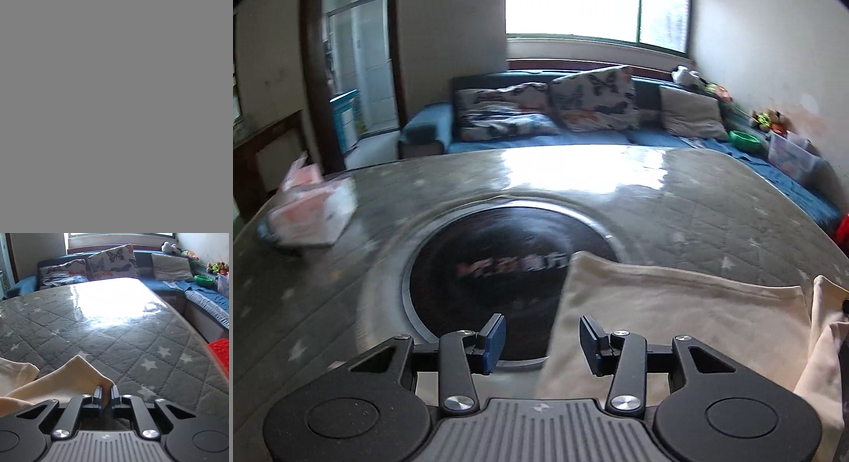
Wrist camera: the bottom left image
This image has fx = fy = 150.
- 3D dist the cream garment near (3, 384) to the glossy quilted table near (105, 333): 7.6 inches.
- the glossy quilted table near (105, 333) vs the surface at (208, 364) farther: The glossy quilted table near (105, 333).
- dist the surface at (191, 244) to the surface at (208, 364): 110.4 inches.
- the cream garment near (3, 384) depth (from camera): 7.0 inches.
